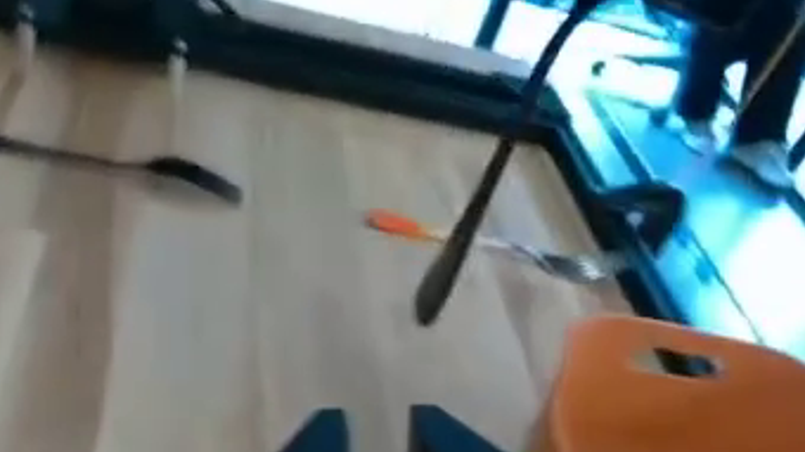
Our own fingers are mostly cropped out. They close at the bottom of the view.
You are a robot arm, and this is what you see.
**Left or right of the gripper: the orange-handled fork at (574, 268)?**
Going by the photo, right.

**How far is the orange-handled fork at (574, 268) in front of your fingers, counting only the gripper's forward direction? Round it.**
0.40 metres from the fingertips.

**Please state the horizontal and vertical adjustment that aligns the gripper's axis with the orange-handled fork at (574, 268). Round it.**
Shift 0.17 metres right and 0.10 metres down.

